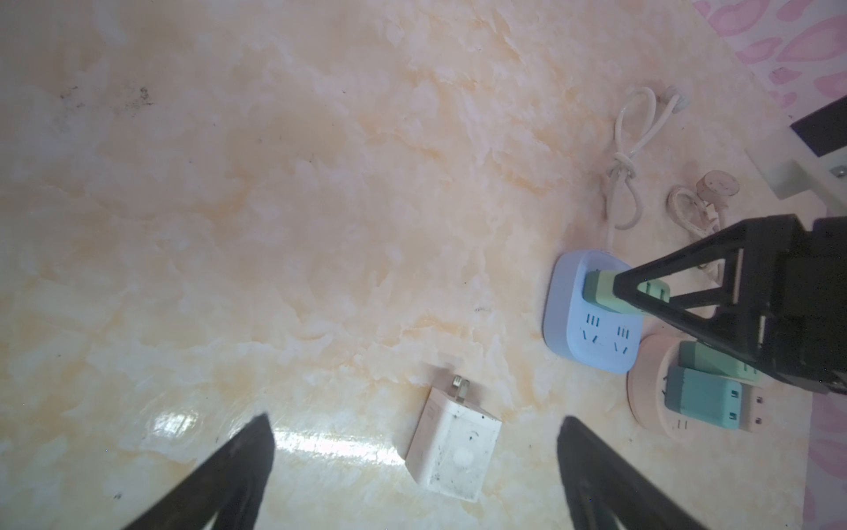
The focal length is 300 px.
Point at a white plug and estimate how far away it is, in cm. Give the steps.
Position in the image: (453, 445)
Endpoints: (417, 422), (493, 451)
Span in the image = sqrt((493 - 417)^2 + (451 - 422)^2) = 81 px
Actual span ≈ 5.9 cm
Depth = focal length * actual span / span in the image = 300 * 5.9 / 81 = 21.9 cm
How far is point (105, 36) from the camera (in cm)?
17.1
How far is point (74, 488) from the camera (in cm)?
15.8
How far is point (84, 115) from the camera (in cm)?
16.6
